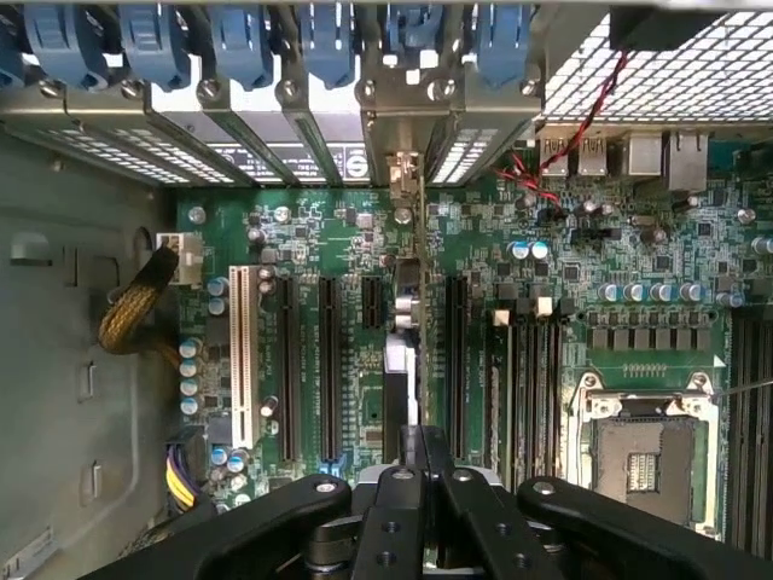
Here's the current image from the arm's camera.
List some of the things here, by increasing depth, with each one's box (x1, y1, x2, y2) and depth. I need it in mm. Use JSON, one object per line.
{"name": "blue plastic clip", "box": [209, 5, 274, 91], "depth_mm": 105}
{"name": "blue plastic clip", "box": [300, 2, 354, 89], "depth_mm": 105}
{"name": "blue plastic clip", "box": [477, 4, 531, 88], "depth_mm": 105}
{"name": "blue plastic clip", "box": [118, 4, 191, 92], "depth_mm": 105}
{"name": "blue plastic clip", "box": [23, 4, 109, 89], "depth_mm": 106}
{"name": "blue plastic clip", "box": [386, 4, 443, 54], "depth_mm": 110}
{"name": "red wire", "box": [495, 52, 628, 205], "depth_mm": 122}
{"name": "brown braided cable", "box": [98, 246, 180, 367], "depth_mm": 166}
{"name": "yellow wire", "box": [165, 463, 194, 507], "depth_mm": 201}
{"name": "white PCI slot", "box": [229, 266, 260, 450], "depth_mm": 220}
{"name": "black expansion slot", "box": [361, 276, 384, 329], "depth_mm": 224}
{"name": "blue capacitor", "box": [207, 277, 228, 297], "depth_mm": 226}
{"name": "black expansion slot", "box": [275, 277, 301, 462], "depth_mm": 227}
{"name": "black expansion slot", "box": [444, 276, 469, 458], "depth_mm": 228}
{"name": "black expansion slot", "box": [318, 277, 343, 462], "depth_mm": 228}
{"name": "blue capacitor", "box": [210, 447, 228, 466], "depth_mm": 230}
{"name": "green motherboard", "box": [178, 164, 773, 536], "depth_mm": 232}
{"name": "black expansion slot", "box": [726, 307, 773, 559], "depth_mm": 238}

